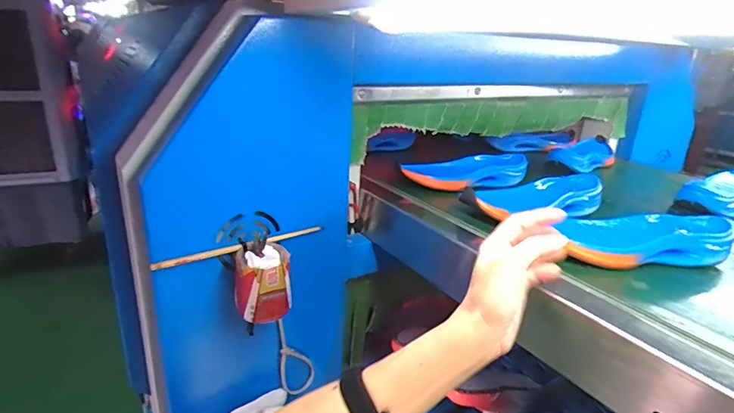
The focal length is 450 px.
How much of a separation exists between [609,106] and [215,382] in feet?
3.251

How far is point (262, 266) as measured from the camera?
1.844ft

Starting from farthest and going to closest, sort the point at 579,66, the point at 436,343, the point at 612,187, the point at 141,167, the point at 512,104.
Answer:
the point at 612,187
the point at 579,66
the point at 512,104
the point at 141,167
the point at 436,343

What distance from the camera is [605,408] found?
2.742 feet

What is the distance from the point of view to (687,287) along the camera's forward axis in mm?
526

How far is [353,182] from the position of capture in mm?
694

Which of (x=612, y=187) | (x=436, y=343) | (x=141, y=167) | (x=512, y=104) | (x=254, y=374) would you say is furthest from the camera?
(x=612, y=187)

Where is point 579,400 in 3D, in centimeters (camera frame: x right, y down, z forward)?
(40.3, 36.8, 84.5)

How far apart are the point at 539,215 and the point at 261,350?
46.9 centimetres

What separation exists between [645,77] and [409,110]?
2.094 ft

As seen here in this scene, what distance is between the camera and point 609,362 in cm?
84.3

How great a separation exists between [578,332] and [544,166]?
1.131 ft

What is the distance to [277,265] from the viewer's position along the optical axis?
0.568m

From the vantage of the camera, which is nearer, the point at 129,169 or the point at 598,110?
the point at 129,169

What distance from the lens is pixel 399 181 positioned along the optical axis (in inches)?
31.19

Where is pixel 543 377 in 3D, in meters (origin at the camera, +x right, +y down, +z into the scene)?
(0.392, 0.380, 0.987)

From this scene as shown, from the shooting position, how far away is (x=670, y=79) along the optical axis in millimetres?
1024

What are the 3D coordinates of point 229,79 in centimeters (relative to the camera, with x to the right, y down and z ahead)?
(-16.6, -15.3, 53.9)

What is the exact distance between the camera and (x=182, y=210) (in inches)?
23.41

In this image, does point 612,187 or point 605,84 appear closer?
point 605,84

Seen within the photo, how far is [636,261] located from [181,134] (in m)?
0.546

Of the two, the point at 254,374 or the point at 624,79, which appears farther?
the point at 624,79

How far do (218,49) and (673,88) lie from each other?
3.365 feet
